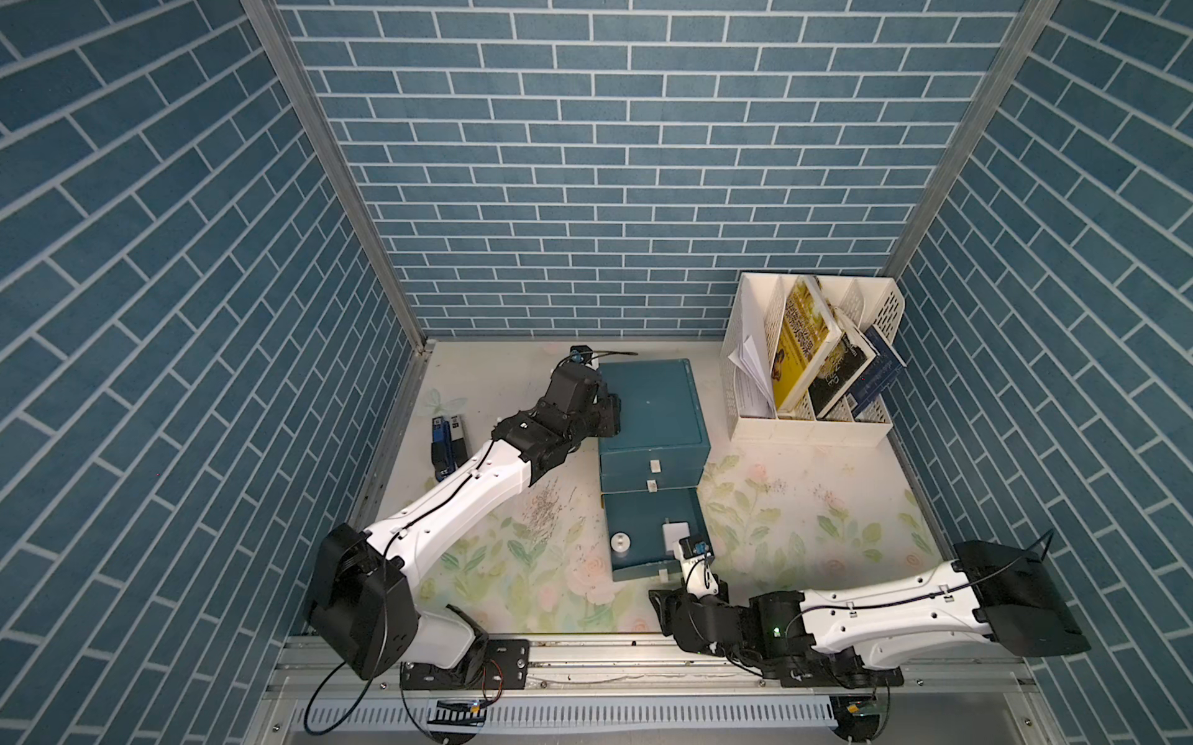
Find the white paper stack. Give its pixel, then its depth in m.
(744, 354), 0.854 m
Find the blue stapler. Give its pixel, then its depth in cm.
(442, 431), 102.0 cm
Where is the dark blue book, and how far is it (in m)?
(887, 362), 0.975 m
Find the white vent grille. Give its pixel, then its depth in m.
(357, 715), 0.712 m
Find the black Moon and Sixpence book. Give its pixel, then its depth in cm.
(843, 366), 97.5 cm
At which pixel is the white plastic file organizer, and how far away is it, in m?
(807, 359), 0.945 m
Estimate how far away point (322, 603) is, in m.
0.432
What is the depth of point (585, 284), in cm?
113.5
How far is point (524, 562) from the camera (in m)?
0.864
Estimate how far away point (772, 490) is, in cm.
96.1
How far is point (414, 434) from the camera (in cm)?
104.8
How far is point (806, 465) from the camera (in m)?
1.004
